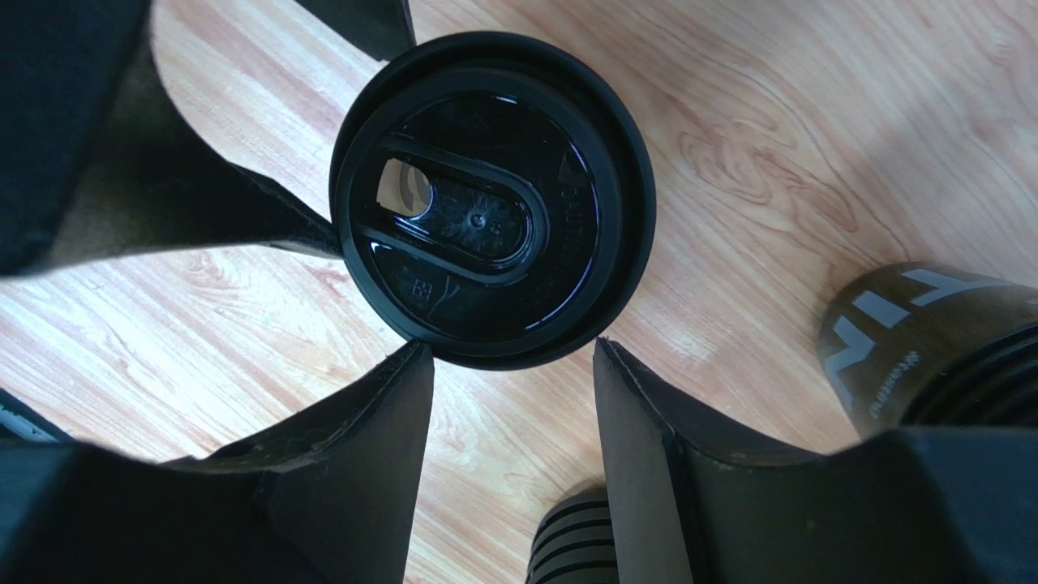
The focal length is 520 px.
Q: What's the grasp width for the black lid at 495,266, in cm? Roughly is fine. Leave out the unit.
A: 8
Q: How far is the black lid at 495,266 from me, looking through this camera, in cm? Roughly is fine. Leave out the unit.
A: 13
